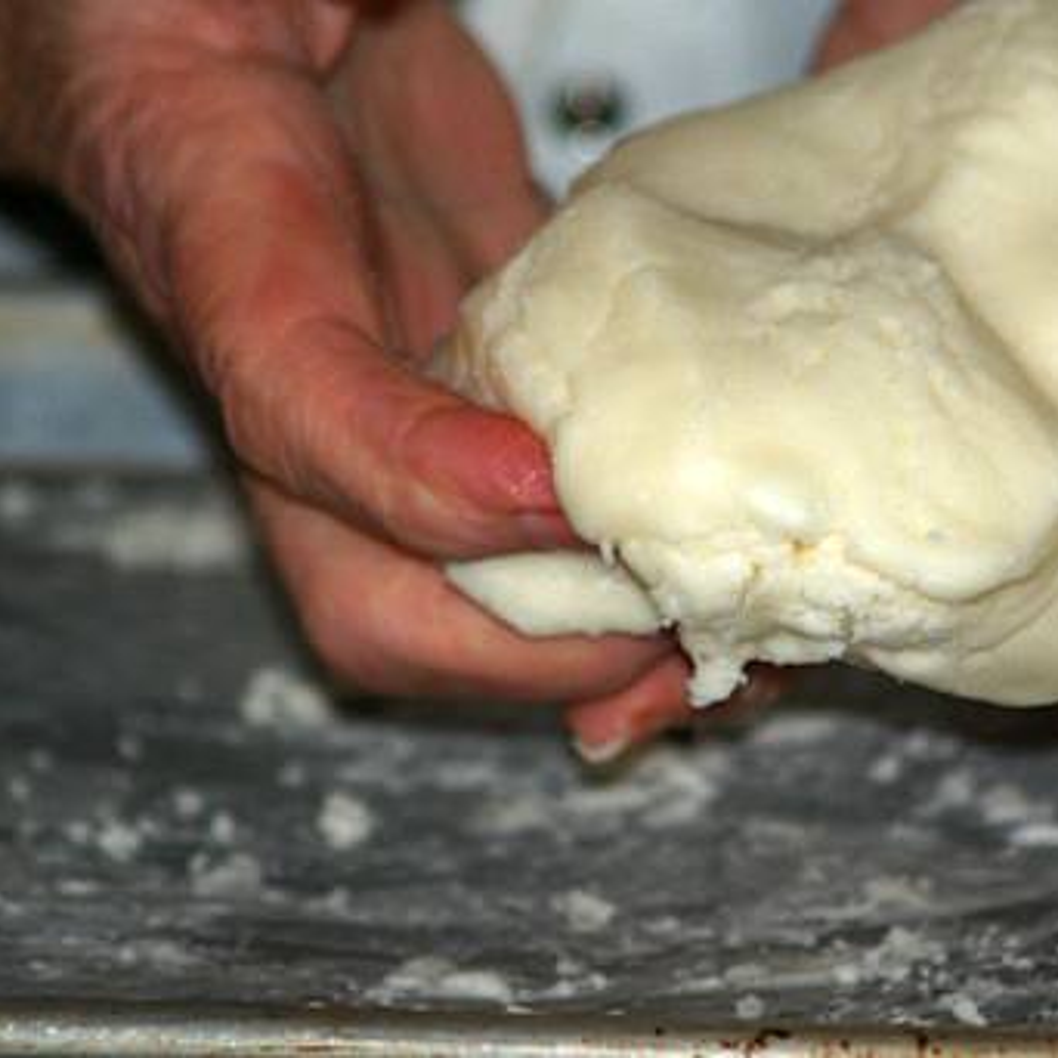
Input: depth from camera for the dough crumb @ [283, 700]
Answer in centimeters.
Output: 68.1 centimetres.
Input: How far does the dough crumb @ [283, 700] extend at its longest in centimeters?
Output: 1.5 centimetres.
